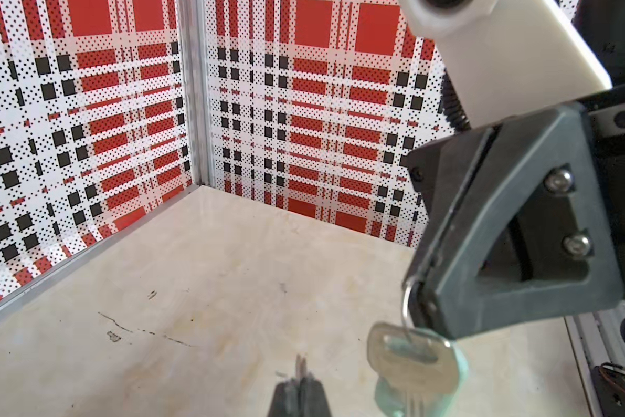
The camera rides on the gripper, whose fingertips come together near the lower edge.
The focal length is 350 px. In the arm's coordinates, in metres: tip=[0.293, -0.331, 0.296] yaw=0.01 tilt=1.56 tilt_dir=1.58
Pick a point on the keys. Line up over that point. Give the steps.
Keys: at (412, 368)
Where the gripper would land: below the image
Gap right in the image ≈ 0.033 m
Gap up in the image ≈ 0.009 m
Image right, in the arm's axes = (cos(yaw), sin(yaw)) = (cos(0.01), sin(0.01)) = (1.000, 0.010)
Image up, in the arm's axes = (-sin(yaw), cos(yaw)) = (-0.010, 1.000)
Move = gap right × image right + gap up × image up = 0.033 × (1.000, 0.010) + 0.009 × (-0.010, 1.000) = (0.033, 0.009) m
Target = tip + move = (0.293, -0.331) + (0.033, 0.009) = (0.326, -0.322) m
Length of the move = √(0.033² + 0.009²) = 0.034 m
Lined up before the move (within 0.02 m)? 0.034 ≥ 0.02, so no
